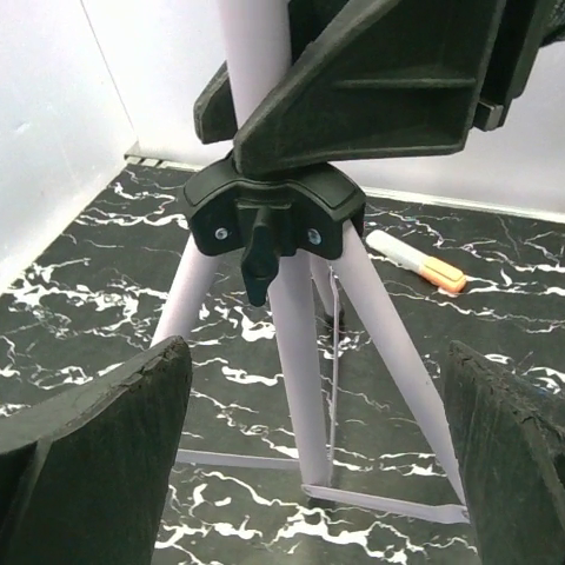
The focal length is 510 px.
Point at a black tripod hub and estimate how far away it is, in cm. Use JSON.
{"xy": [278, 214], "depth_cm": 16.0}
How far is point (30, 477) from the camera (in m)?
0.068
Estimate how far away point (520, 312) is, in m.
0.492
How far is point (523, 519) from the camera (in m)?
0.088
